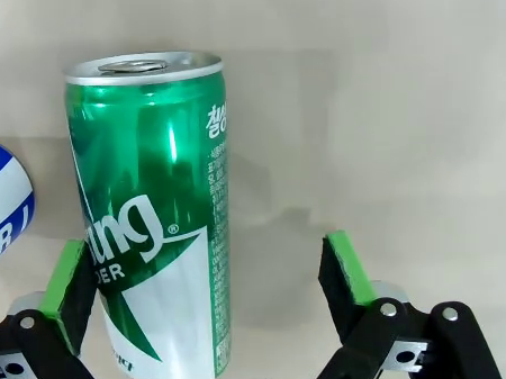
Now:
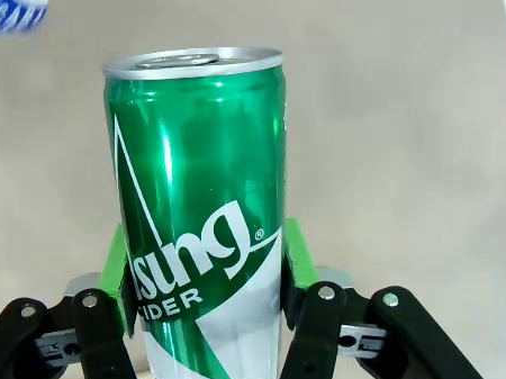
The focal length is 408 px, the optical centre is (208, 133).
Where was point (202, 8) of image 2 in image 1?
[293, 142]
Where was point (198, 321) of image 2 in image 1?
moved
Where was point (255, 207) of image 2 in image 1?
moved
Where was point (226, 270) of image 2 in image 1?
moved
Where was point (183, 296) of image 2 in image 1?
moved
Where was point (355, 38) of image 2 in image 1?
out of view
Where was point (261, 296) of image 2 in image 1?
moved
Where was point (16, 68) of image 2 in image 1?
[30, 279]
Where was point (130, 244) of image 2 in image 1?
on the gripper
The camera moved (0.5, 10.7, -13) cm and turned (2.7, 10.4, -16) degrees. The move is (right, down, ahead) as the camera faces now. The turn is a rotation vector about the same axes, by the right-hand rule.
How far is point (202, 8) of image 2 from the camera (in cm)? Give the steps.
Same point in image 1: (293, 142)
Lens distortion: small
Without the rotation = (293, 142) rotated by (-2.7, -10.4, 16) degrees = (211, 173)
Disparity in y = 173 - 8 = 165 px
Pixels from centre = 173 - 133 = 40 px
Depth = (focal length * move down - pixels from centre * move ahead) / disparity = (408 * 10.7 - 40 * (-13)) / 165 = (4365.6 - (-520)) / 165 = 4885.6 / 165 = 29.6 cm
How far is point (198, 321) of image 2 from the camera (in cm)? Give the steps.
Same point in image 1: it moved, so can't triangulate
Depth ≈ 11.0 cm
